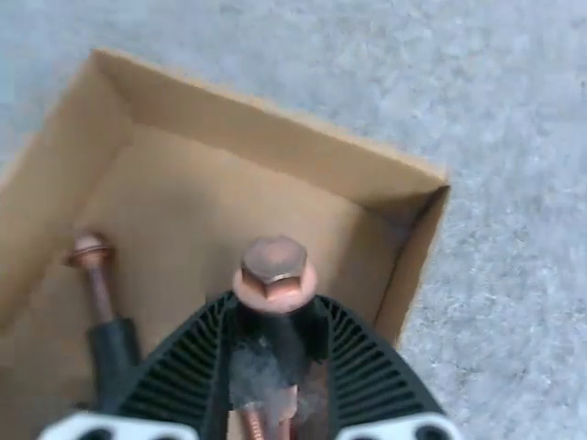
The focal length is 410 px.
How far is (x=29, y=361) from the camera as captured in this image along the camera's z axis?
17.6cm

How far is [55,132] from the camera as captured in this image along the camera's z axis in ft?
0.544

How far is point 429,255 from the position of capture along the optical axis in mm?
142

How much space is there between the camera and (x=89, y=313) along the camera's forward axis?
18.3 cm

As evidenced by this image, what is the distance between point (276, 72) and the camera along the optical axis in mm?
223

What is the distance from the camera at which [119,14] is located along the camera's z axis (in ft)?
0.785

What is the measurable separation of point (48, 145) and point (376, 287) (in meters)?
0.148

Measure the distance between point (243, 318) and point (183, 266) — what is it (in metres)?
0.092

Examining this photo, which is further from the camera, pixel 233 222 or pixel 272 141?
pixel 233 222

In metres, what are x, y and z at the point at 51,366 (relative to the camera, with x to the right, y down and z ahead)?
(-0.107, 0.062, 0.176)

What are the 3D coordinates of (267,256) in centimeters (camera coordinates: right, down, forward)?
(-0.9, 0.9, 9.9)

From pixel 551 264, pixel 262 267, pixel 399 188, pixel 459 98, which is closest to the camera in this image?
pixel 262 267

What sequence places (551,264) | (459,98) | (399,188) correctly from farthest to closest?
(459,98) > (551,264) > (399,188)

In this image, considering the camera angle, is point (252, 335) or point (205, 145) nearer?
point (252, 335)

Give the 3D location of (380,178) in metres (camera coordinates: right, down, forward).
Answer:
(0.030, -0.017, 0.164)

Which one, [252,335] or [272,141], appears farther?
[272,141]

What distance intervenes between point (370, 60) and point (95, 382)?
20.4 cm

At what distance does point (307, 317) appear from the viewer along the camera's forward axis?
4.19 inches

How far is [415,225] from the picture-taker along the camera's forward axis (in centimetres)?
18.1

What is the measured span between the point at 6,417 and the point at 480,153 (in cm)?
24.2

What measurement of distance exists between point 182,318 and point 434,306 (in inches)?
4.37

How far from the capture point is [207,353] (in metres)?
0.097

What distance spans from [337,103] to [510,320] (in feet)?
0.435
